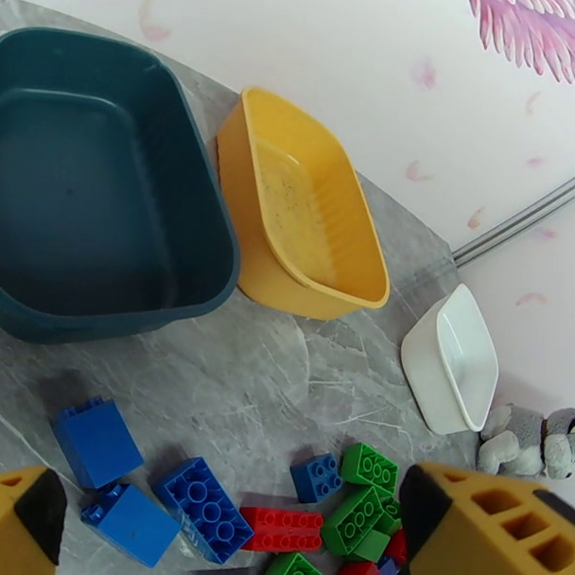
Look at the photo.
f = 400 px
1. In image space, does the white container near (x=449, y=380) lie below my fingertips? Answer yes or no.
No.
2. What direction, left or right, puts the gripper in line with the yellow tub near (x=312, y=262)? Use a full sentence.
Relative to the end effector, the yellow tub near (x=312, y=262) falls on the right.
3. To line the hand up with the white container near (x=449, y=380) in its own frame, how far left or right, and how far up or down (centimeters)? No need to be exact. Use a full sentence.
The alignment correction needed for the white container near (x=449, y=380) in the gripper frame is 24 cm right and 18 cm down.
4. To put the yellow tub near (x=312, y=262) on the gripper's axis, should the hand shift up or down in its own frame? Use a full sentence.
In the end effector's frame, the vertical direction toward the yellow tub near (x=312, y=262) is down.
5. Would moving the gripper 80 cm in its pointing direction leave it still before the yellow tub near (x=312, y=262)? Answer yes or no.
no
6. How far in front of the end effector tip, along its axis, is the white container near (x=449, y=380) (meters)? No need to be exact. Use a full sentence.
The forward offset of the white container near (x=449, y=380) from the gripper's fingertips along the approach axis is 0.24 m.
